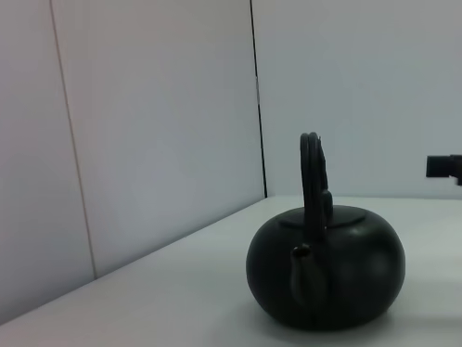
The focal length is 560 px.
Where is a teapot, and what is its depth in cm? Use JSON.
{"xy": [327, 264], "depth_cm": 42.5}
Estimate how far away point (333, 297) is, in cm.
42.8
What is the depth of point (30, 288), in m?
0.585
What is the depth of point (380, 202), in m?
0.896
